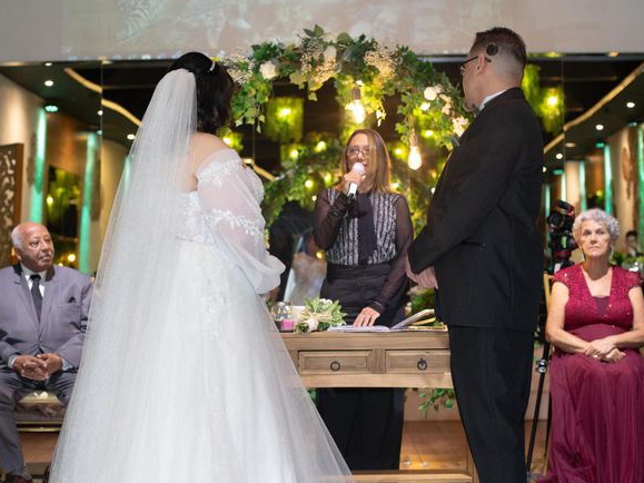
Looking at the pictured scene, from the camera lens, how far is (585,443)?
5.13 m

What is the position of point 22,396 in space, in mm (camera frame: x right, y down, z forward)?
(-1660, 861, 5404)

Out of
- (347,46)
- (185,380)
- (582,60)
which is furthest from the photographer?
(582,60)

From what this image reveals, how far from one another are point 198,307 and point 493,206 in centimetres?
106

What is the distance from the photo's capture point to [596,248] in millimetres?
5502

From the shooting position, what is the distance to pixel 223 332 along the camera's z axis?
10.6ft

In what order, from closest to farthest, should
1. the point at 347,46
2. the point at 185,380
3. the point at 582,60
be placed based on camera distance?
the point at 185,380, the point at 347,46, the point at 582,60

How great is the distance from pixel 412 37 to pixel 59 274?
133 inches

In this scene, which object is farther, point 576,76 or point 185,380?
point 576,76

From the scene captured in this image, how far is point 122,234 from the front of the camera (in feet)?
10.7

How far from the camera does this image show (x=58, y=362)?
5.39m

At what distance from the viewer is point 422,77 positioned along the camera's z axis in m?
5.22

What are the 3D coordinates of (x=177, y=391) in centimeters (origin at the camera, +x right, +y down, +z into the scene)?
(-47, 48, 314)

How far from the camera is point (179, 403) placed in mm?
3129

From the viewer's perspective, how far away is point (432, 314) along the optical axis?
465 cm

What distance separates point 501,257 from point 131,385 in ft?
4.36

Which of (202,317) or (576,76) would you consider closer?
(202,317)

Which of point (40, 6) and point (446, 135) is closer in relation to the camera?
point (446, 135)

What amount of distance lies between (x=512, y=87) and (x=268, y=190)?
12.7ft

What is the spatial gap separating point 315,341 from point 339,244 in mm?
685

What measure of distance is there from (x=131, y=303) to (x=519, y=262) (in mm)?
1343

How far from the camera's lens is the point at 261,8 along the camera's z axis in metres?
7.62

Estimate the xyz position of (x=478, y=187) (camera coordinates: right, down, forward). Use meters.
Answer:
(0.53, -0.18, 3.33)
